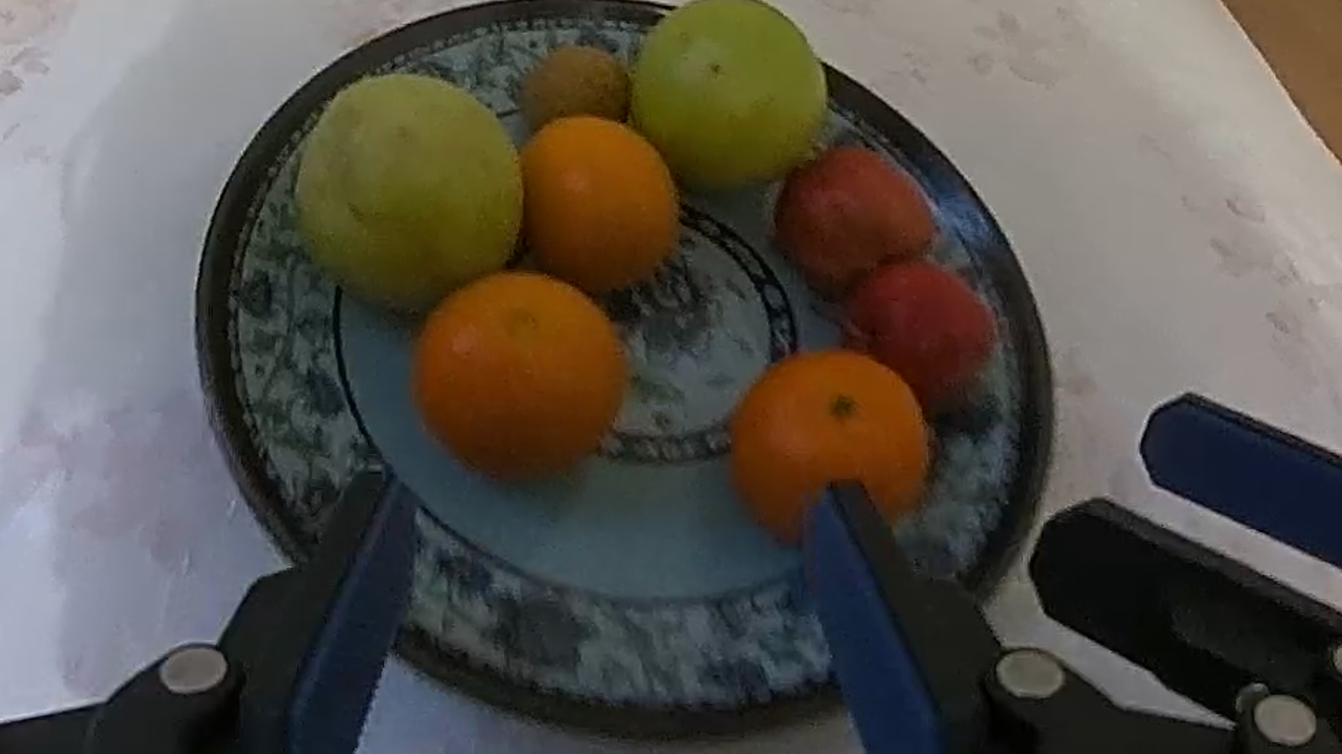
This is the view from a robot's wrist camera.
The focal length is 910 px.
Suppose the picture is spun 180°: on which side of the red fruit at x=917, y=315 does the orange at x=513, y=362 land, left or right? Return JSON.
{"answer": "right"}
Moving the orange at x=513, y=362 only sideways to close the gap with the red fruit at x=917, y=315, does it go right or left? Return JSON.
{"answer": "right"}
